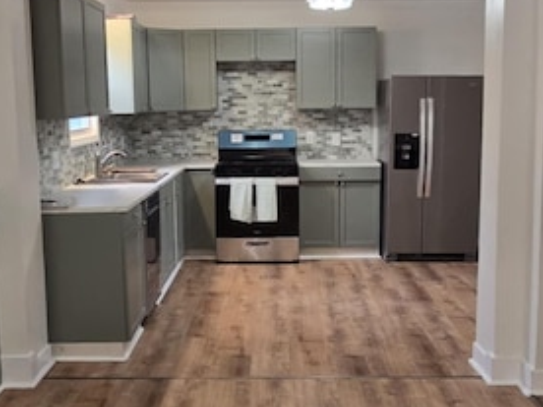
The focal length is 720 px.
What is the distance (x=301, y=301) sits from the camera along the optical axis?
527 cm

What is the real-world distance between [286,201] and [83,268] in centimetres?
267

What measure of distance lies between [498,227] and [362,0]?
3759 mm

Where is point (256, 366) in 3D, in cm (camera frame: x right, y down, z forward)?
(-8, 90, 397)

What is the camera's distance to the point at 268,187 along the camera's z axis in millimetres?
6270

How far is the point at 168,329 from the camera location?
463cm

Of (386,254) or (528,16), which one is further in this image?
(386,254)

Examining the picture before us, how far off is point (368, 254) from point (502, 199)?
3196 mm

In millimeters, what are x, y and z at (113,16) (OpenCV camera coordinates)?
(-1362, -1607, 6183)

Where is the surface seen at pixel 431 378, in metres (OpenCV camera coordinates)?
(0.85, 0.92, 3.78)

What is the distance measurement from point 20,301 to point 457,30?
16.5 ft

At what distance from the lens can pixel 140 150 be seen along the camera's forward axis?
709 centimetres

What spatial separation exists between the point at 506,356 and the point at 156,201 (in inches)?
101

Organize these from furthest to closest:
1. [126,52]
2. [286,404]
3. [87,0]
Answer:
[126,52] → [87,0] → [286,404]

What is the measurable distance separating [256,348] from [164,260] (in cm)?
142

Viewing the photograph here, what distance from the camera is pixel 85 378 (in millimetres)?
3809

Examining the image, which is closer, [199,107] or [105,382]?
[105,382]

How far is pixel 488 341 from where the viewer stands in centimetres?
378

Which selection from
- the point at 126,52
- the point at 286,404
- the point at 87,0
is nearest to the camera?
the point at 286,404

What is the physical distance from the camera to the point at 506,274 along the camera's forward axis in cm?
365

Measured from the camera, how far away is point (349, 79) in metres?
6.75

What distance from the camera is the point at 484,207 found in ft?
12.4

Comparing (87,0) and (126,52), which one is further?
(126,52)
